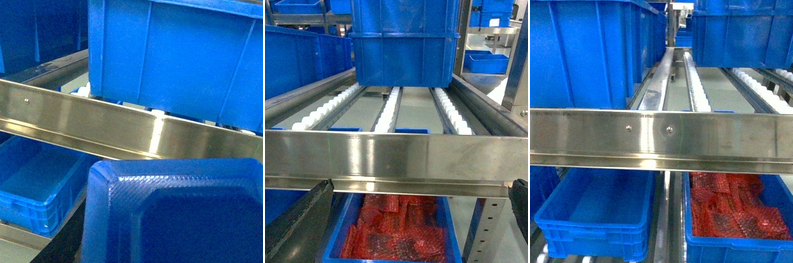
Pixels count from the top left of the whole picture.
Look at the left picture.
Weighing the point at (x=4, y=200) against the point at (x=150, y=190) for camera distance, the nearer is the point at (x=150, y=190).
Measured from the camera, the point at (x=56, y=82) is 43.0 cm away.
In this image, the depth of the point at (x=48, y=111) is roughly 34.2 cm.
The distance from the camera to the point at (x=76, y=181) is 81.3 cm.
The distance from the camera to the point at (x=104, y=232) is 6.6 cm.
